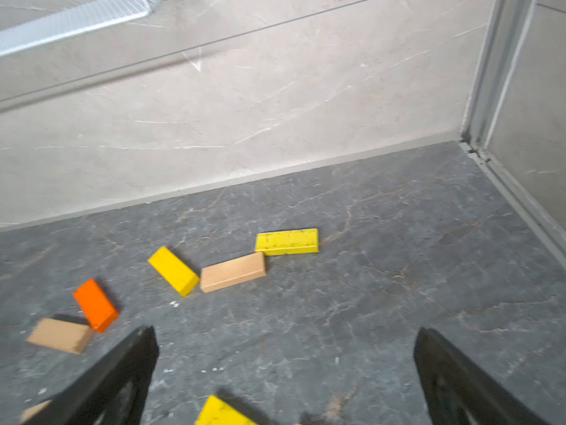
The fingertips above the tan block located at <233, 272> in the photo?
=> No.
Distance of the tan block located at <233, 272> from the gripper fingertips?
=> 28.5cm.
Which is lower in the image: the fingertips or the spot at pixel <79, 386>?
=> The spot at pixel <79, 386>.
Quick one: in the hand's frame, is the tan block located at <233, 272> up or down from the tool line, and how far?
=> 17.2cm down.
